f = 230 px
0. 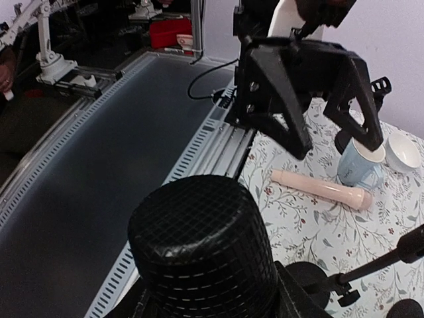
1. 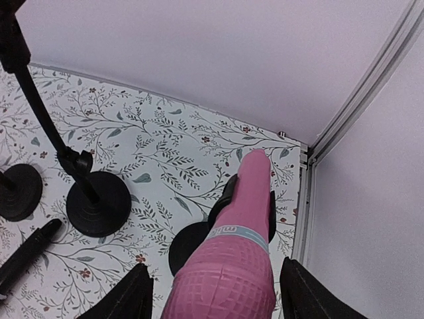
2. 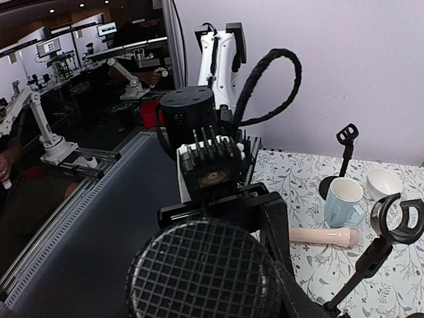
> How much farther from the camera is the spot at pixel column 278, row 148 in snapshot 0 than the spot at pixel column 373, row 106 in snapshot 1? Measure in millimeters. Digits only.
207
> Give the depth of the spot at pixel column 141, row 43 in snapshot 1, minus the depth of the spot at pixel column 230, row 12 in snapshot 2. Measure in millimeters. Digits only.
-213
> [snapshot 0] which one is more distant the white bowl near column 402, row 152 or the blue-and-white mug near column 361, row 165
white bowl
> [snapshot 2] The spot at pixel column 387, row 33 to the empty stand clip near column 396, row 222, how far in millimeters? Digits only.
561
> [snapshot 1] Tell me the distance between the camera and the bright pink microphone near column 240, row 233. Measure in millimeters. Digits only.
98
